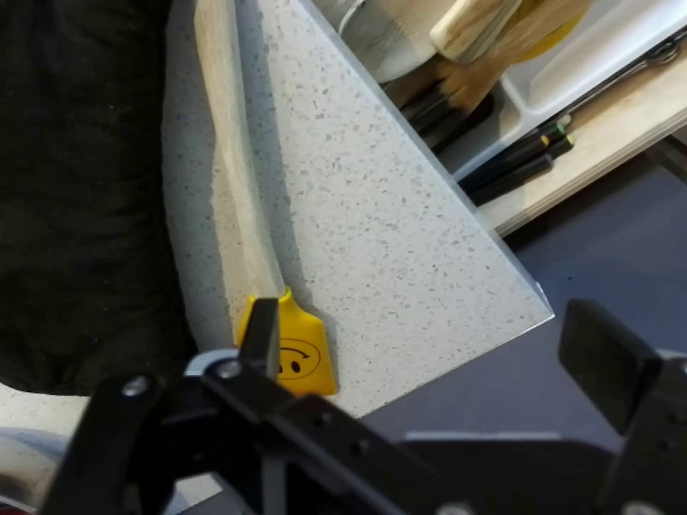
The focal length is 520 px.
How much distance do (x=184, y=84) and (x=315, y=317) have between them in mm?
159

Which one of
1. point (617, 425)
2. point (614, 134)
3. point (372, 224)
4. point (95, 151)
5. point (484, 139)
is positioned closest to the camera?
point (617, 425)

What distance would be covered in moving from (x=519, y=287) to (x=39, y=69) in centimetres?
28.8

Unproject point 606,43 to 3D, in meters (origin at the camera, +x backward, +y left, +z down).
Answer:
(-0.374, -0.181, -0.148)

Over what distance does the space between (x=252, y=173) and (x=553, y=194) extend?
0.23 metres

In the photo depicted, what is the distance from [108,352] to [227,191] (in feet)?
0.41

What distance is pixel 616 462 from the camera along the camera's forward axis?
8.0cm

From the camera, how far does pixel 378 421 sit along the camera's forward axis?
1.302 feet

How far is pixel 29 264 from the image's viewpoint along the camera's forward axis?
0.892ft

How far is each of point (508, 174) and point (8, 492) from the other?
424 mm

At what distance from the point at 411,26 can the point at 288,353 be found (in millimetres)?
223

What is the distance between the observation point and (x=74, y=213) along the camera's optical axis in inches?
10.19

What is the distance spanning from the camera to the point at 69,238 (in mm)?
265

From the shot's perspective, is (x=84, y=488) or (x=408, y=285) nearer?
(x=84, y=488)

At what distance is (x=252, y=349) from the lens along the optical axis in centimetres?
12.5

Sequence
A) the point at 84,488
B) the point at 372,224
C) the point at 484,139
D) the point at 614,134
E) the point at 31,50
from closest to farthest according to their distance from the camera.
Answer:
1. the point at 84,488
2. the point at 31,50
3. the point at 372,224
4. the point at 614,134
5. the point at 484,139

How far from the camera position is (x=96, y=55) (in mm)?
214

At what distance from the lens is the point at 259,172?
0.953 ft

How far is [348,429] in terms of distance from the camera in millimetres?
89

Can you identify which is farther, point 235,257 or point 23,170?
point 235,257

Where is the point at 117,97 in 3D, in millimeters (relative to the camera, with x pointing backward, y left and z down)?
(-226, 99, -70)

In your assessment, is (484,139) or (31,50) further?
(484,139)

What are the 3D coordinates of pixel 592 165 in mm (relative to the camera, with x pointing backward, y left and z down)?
(-372, -171, -64)
